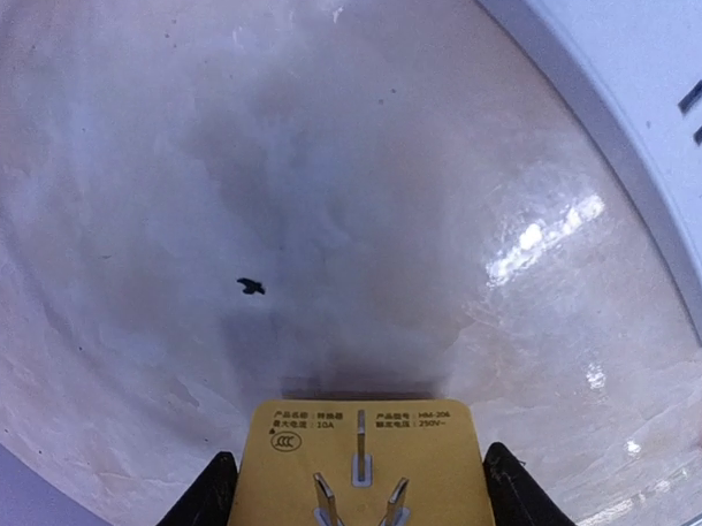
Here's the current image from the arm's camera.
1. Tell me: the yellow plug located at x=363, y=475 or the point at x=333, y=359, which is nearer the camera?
The yellow plug located at x=363, y=475, by the look of it.
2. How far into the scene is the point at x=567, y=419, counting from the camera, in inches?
4.7 inches from the camera.
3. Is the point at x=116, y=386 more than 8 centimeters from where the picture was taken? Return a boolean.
True
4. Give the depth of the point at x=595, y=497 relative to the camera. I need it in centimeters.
15.0 centimeters, roughly.
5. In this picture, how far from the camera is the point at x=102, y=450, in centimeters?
15.5 centimeters, roughly.
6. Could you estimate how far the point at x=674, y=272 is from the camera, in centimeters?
8.1 centimeters from the camera.
